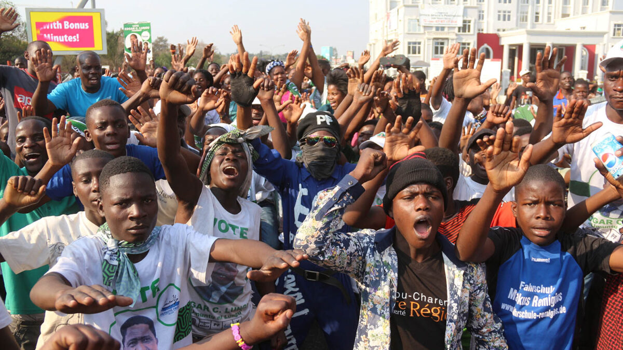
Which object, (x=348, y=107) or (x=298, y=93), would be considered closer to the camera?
(x=348, y=107)

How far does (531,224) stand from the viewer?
8.48ft

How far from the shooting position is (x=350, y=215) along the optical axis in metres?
2.76

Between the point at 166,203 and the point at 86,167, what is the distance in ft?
1.99

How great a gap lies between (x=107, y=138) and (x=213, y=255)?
150 cm

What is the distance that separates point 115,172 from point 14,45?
30.1m

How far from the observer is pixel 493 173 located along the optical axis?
2.24m

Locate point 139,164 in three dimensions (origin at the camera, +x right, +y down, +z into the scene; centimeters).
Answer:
(-81, -5, 232)

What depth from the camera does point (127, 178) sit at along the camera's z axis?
2219mm

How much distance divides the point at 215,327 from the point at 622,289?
227 centimetres

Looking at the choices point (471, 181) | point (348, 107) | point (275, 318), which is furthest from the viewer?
point (348, 107)

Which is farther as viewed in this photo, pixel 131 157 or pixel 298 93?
pixel 298 93

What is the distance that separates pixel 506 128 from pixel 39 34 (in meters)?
16.7

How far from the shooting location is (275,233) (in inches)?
157

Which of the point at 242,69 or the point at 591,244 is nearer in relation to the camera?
the point at 591,244

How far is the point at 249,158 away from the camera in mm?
3252

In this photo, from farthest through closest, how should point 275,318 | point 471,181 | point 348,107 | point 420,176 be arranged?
1. point 348,107
2. point 471,181
3. point 420,176
4. point 275,318

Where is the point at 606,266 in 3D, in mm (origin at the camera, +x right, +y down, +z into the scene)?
(1502, 468, 2496)

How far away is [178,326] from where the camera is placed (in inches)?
90.8

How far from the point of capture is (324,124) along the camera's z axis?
11.8ft

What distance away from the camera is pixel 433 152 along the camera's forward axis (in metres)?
3.16

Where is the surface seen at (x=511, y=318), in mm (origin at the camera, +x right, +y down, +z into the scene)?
(1025, 739, 2520)

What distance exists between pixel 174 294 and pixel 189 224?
2.39ft
